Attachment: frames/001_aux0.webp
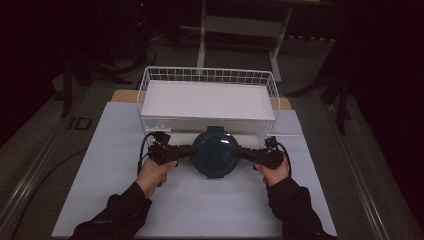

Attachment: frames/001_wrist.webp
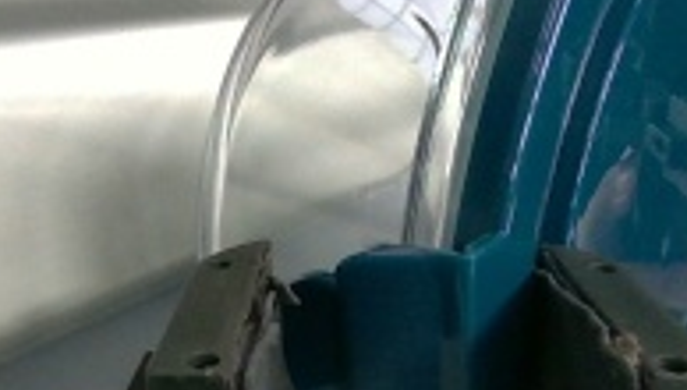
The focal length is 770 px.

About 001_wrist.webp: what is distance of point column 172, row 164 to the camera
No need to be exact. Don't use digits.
nine inches

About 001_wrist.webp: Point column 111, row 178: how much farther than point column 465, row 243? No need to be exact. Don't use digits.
four inches

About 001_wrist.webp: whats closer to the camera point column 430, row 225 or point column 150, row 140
point column 430, row 225

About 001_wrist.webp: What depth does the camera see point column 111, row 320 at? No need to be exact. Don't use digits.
eight inches

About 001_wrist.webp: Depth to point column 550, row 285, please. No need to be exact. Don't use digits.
four inches

